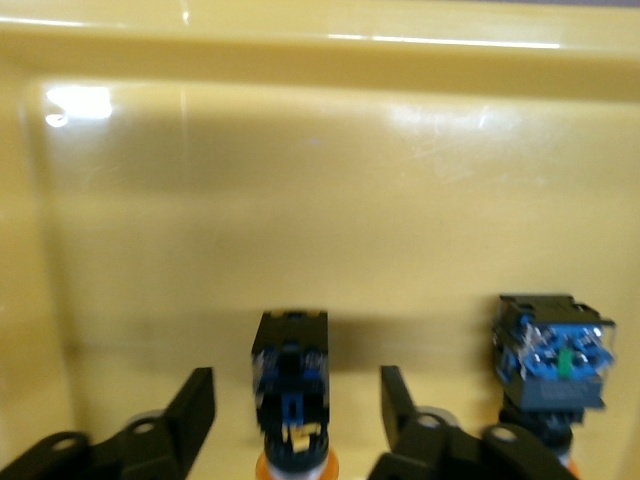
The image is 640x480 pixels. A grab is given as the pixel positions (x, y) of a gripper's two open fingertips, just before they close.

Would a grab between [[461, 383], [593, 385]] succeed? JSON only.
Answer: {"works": true}

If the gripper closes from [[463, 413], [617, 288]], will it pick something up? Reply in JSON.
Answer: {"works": true}

